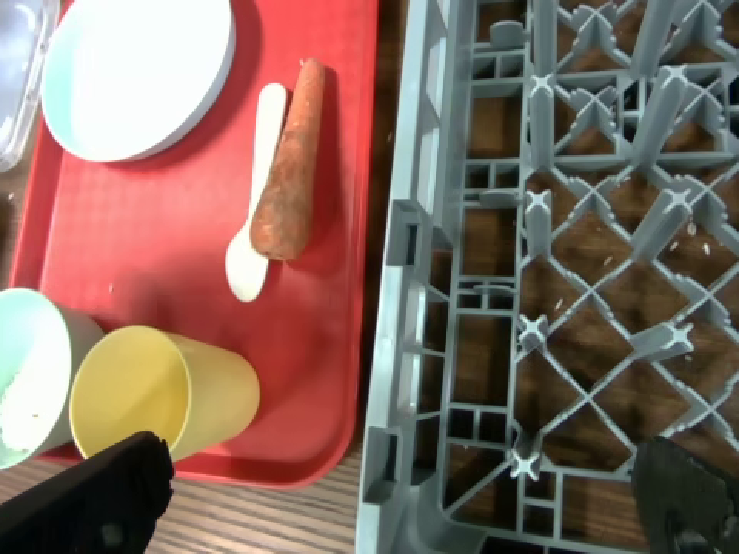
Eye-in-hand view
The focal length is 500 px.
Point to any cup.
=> (x=157, y=391)
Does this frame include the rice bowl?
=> Yes
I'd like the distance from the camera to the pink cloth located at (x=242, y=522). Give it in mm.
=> I can't answer that: there isn't a pink cloth in the photo.
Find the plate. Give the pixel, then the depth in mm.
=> (x=139, y=70), 421 mm
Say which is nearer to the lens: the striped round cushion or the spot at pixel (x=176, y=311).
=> I don't see any striped round cushion in this image.
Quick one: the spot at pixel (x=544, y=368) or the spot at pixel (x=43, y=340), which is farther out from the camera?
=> The spot at pixel (x=43, y=340), I'd say.
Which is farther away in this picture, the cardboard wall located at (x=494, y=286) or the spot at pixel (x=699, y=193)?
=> This photo doesn't show any cardboard wall.
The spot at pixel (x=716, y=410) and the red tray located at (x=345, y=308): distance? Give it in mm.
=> Roughly 211 mm in a straight line.
